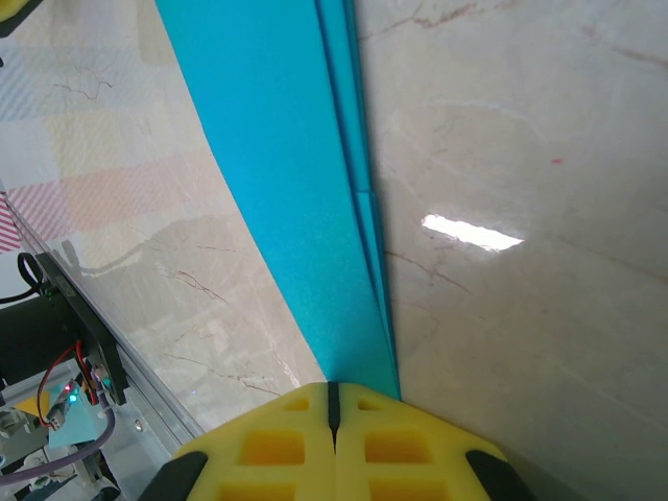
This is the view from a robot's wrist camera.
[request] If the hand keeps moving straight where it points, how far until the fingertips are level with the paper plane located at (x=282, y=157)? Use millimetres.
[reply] 9 mm.
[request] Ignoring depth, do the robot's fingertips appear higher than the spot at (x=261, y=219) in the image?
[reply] No.
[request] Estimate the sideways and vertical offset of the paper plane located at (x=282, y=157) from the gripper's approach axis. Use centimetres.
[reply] 1 cm to the left; 5 cm up.
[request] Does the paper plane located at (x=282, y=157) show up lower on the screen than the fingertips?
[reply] No.
